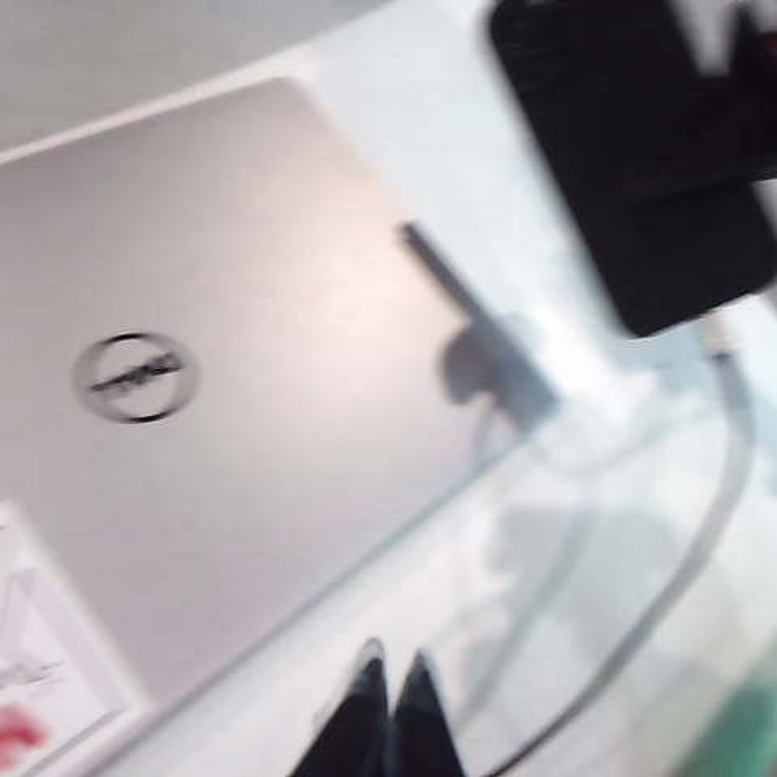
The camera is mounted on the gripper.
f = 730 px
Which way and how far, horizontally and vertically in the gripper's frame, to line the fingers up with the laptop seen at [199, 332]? The alignment correction needed for the laptop seen at [199, 332] in the gripper's frame is 10.8 cm to the left and 5.2 cm down.
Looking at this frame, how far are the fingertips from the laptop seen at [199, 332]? The fingertips are 25.3 cm from the laptop seen at [199, 332].
